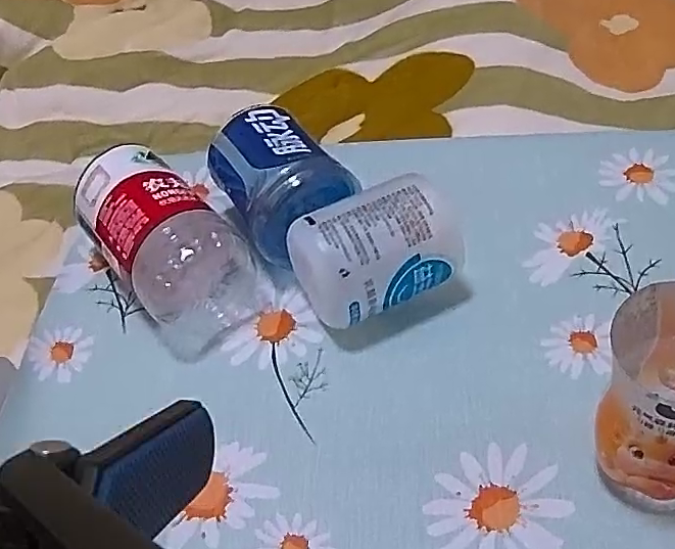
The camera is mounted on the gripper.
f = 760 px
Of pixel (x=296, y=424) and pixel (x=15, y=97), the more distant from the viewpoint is pixel (x=15, y=97).
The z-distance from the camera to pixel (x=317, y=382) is 372 mm.
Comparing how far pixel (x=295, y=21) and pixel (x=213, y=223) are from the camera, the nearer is pixel (x=213, y=223).
